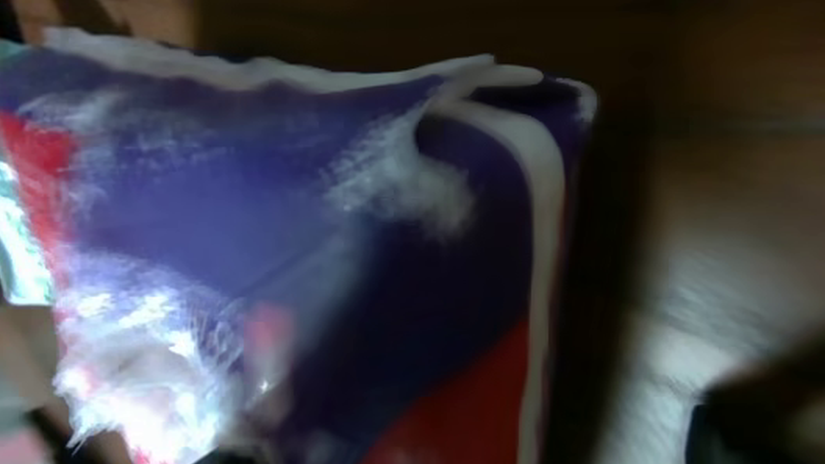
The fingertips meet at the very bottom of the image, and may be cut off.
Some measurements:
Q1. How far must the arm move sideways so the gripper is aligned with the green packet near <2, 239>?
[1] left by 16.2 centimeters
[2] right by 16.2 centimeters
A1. 1

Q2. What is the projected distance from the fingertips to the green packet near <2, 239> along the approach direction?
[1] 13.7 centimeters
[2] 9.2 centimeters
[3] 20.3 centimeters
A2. 2

